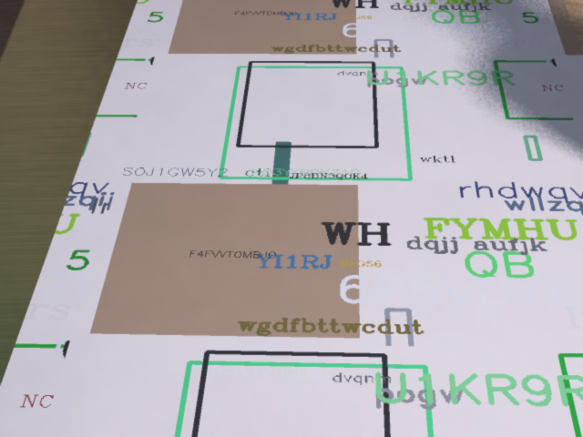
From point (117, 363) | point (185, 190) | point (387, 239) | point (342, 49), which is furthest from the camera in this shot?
point (342, 49)

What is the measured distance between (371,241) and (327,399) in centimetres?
7.4

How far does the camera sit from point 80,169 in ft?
1.292

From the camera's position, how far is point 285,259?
1.148 feet

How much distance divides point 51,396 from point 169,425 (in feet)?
0.126

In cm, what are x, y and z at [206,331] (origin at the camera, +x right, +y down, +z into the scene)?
(-2.7, 3.6, 32.3)

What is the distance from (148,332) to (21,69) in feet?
0.605

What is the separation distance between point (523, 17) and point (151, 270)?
23.8 centimetres

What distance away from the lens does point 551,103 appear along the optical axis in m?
0.424

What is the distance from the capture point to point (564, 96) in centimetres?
42.8

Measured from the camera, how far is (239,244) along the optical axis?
1.170ft

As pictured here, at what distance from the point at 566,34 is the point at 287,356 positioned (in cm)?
23.9

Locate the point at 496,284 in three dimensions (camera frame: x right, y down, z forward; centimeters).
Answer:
(6.8, 2.2, 33.8)

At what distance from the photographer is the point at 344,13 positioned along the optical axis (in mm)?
491

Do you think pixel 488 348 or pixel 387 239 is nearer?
pixel 488 348

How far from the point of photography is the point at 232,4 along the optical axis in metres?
0.501

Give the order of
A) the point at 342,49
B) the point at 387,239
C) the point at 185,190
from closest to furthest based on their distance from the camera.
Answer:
the point at 387,239 < the point at 185,190 < the point at 342,49

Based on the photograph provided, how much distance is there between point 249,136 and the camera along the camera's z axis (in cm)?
41.0

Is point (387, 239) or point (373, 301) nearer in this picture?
point (373, 301)

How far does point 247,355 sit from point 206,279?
0.038 metres

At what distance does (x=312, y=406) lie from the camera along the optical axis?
29.8 cm

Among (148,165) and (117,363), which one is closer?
(117,363)

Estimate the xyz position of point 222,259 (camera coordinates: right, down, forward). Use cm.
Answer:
(-2.4, 1.4, 35.0)
